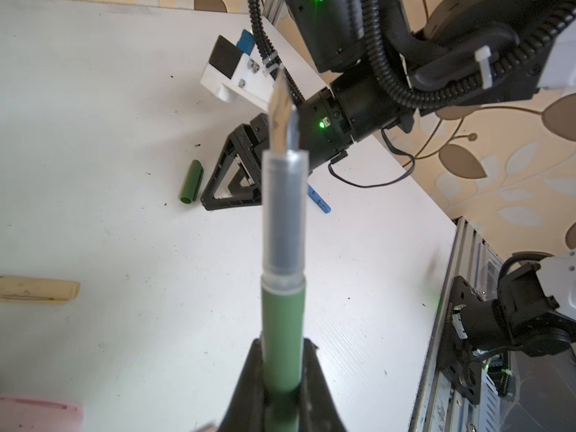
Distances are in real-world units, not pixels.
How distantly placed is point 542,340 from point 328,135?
345mm

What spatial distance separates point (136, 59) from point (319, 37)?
31.8 cm

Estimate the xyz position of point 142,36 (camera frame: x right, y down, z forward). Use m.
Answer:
(-0.235, -0.270, 0.381)

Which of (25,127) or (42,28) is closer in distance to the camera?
(25,127)

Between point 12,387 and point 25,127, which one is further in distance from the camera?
point 25,127

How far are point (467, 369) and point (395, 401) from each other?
14.1 cm

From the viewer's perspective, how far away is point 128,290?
21.4 centimetres

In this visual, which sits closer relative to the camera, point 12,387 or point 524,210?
point 12,387

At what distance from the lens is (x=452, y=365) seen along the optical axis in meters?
0.348

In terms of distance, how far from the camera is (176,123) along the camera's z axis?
330mm

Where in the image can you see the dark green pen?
[283, 318]

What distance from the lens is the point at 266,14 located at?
26.33 inches

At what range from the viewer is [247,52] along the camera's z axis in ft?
0.718

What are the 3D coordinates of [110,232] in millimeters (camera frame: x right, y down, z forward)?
(-172, 15, 229)

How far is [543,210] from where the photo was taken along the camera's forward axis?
53.2 cm

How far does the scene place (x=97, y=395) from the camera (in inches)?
6.89

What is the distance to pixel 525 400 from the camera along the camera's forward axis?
39.5 centimetres

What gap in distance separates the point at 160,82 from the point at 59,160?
17.9 cm
